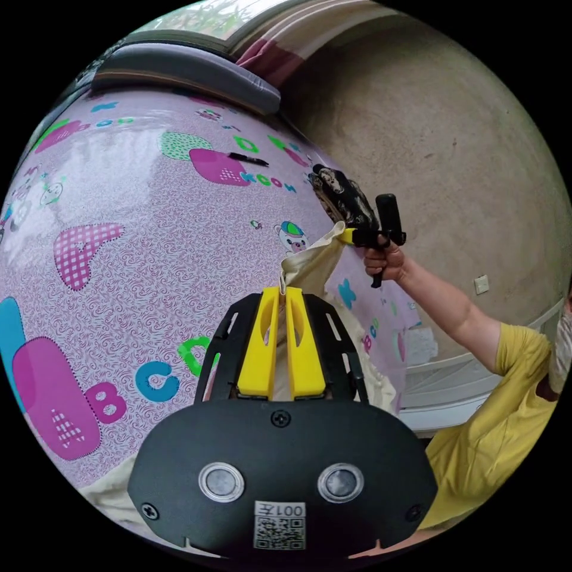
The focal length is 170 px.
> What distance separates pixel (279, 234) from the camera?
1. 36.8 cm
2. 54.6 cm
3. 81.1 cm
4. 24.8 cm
1
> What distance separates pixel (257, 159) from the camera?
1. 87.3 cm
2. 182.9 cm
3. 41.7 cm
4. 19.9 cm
3
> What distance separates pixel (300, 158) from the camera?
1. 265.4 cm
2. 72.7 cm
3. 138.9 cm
2
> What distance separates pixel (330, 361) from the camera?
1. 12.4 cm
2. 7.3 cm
2
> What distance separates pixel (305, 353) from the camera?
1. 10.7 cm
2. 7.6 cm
2
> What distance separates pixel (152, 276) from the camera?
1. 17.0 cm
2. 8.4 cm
1
